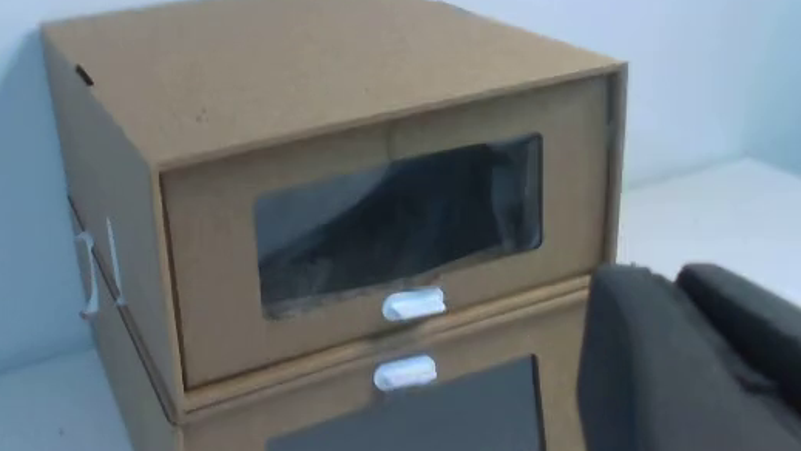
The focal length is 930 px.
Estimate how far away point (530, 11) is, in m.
0.896
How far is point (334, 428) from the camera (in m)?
0.525
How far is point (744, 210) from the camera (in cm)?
96.4
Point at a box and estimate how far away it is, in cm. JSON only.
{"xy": [312, 167], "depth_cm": 47.1}
